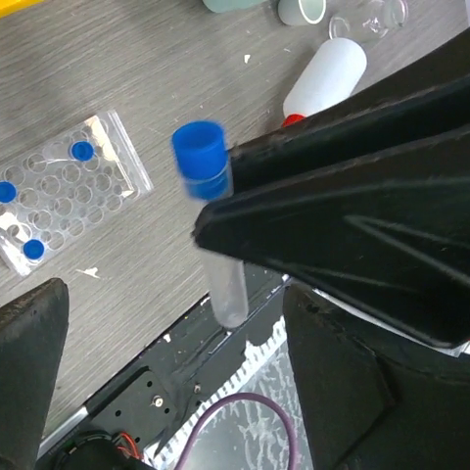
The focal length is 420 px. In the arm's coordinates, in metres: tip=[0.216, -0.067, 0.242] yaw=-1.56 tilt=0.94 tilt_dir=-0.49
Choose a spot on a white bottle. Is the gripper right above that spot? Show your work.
White bottle: pixel (326, 82)
Going straight down, the gripper lands at: (25, 240)
Error right in the image ≈ 0.314 m
Error up in the image ≈ 0.161 m
Image right, in the arm's axes = (cos(yaw), sin(yaw)) = (cos(-1.56), sin(-1.56)) = (0.011, -1.000)
Image up, in the arm's axes = (-sin(yaw), cos(yaw)) = (1.000, 0.011)
Move = error right * image right + error up * image up = 0.314 * (0.011, -1.000) + 0.161 * (1.000, 0.011) = (0.164, -0.312) m
Target = tip + move = (0.216, -0.067) + (0.164, -0.312) = (0.380, -0.379) m
Length of the move = sqrt(0.164^2 + (-0.312)^2) = 0.352 m
Lined up (within 0.02 m)? 0.352 >= 0.02, so no
